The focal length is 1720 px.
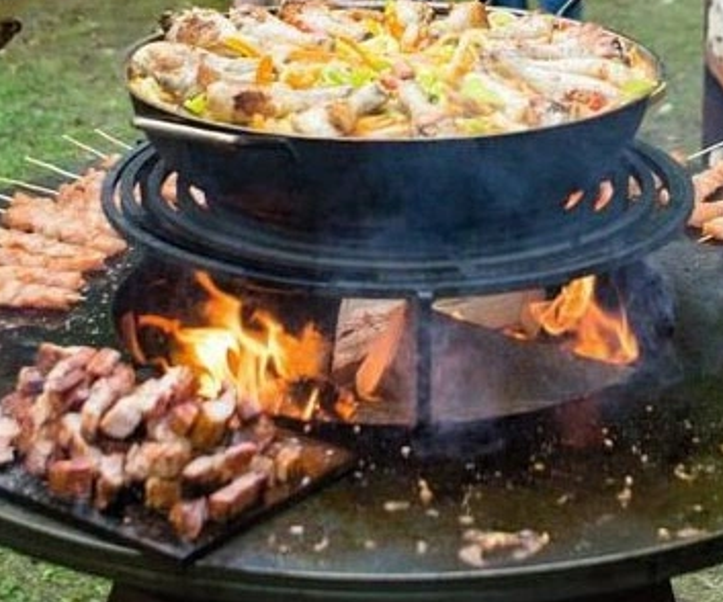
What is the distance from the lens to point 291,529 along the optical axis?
2307 millimetres

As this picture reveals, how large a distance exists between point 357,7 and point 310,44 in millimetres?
293

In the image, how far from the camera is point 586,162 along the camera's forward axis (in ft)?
8.47

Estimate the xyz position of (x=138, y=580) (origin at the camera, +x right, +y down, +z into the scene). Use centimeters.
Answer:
(-29, 36, 224)

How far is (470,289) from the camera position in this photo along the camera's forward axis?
7.99ft

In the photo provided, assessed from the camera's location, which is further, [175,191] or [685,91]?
[685,91]

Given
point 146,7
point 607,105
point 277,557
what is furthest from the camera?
point 146,7

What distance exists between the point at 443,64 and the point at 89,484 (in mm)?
1040

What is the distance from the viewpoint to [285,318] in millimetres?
2875

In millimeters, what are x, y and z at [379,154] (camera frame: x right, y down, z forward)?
(26, -204, 2406)

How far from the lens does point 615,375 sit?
2727 mm

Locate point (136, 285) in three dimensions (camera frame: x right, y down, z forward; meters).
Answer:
(-0.39, -0.03, 3.03)

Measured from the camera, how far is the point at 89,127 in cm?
767

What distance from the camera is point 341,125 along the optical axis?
260 centimetres

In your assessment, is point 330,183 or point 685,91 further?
point 685,91

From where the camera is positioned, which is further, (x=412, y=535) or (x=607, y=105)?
(x=607, y=105)

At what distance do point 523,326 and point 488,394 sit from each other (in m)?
0.20

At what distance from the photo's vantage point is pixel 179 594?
7.38 feet

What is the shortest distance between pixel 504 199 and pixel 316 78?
19.1 inches

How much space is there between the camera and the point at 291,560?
223 centimetres

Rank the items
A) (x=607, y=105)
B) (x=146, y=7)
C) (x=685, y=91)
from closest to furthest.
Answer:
1. (x=607, y=105)
2. (x=685, y=91)
3. (x=146, y=7)

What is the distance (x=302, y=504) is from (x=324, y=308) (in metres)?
0.60

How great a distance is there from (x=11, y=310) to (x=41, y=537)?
78cm
